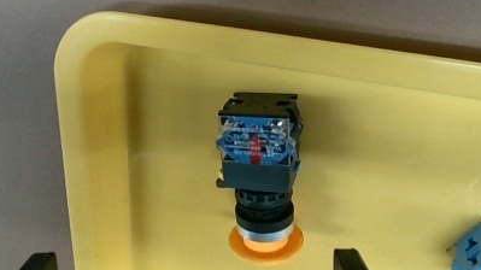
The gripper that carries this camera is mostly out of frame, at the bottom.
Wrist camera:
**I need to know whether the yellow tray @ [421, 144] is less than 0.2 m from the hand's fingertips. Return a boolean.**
true

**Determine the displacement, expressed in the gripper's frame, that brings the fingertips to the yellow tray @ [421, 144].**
0.102 m to the right, 0.028 m up and 0.055 m forward

